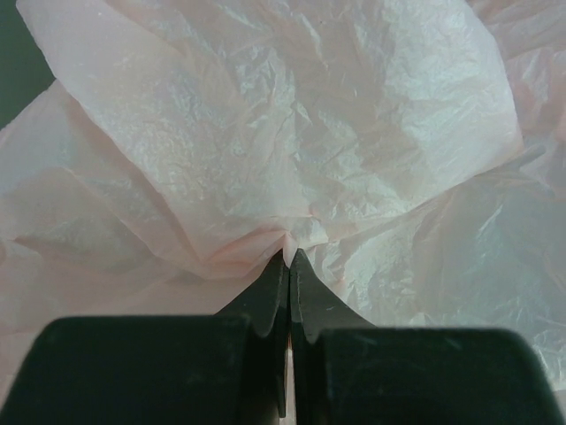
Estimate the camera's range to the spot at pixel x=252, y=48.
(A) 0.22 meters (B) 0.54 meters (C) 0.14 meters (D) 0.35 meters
(C)
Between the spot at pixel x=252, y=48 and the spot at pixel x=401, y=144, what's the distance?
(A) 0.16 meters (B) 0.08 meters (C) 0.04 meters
(B)
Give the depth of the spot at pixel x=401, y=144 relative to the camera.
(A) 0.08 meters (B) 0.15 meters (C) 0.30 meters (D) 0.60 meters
(B)
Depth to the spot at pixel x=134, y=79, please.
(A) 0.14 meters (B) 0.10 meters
(A)
